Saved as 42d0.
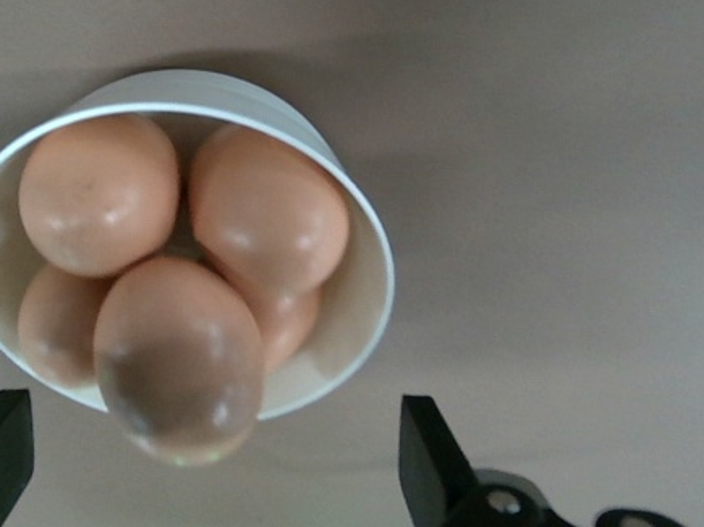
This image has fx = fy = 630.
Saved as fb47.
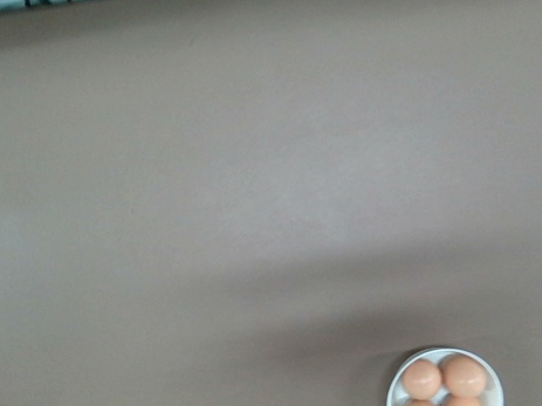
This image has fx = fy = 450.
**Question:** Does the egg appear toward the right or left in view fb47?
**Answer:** Right

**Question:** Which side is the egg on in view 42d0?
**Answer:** Left

